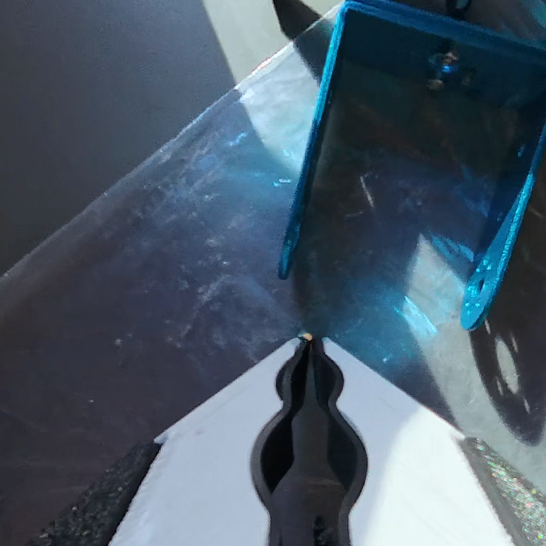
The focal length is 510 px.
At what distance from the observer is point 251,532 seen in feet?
0.230

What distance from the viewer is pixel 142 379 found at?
159 mm

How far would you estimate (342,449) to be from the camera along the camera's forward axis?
98 millimetres

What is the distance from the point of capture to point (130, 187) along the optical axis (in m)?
0.163

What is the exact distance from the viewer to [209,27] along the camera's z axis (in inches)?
6.44

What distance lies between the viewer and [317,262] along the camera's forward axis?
0.515ft

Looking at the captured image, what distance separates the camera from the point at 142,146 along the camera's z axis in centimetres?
16.3
